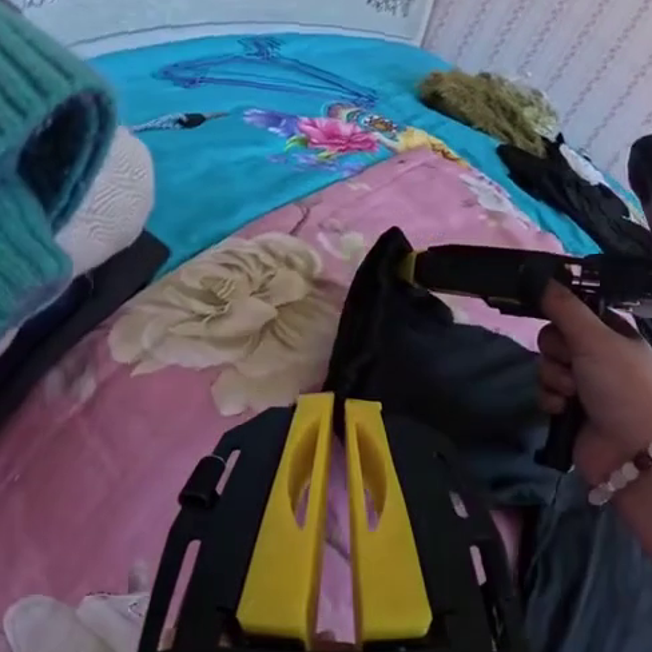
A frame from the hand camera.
How far back from the lens is point (186, 373), in inches? Just the number.

8.6

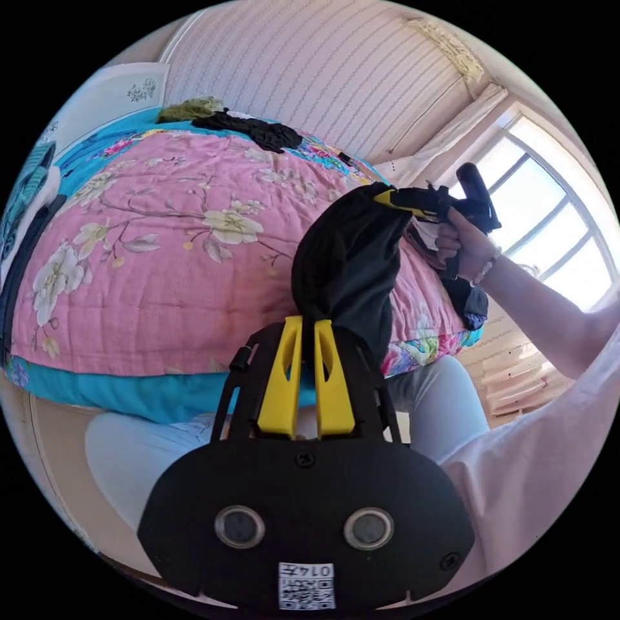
How far back from the lens is point (355, 406), in inches? Just the number.

2.6

